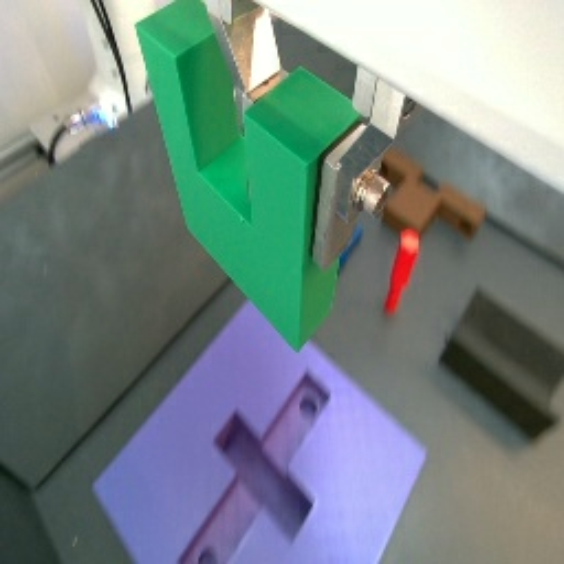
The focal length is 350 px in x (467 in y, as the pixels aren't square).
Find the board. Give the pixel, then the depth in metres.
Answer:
[177,474], 0.329 metres

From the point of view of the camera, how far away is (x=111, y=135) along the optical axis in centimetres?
40.9

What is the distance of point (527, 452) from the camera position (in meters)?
0.385

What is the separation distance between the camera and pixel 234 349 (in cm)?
39.1

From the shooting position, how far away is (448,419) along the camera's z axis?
15.92 inches

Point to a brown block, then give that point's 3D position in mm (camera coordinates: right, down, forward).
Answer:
[430,199], at (242, -100, 535)

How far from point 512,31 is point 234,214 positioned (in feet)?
0.440

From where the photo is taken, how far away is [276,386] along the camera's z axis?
0.370 m

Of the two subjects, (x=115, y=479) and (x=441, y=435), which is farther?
(x=441, y=435)

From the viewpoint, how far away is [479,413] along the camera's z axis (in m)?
0.407

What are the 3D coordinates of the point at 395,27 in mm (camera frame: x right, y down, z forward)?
(24, -38, 68)

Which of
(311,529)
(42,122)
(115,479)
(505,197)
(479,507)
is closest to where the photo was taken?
(311,529)

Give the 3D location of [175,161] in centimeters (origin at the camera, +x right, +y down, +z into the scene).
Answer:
(-5.9, -5.4, 20.3)

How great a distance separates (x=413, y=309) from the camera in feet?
1.565

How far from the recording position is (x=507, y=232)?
54.0 cm

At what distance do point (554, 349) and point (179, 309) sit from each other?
0.463 meters

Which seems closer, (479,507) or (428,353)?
(479,507)

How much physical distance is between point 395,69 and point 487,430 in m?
0.426

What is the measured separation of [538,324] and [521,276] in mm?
63
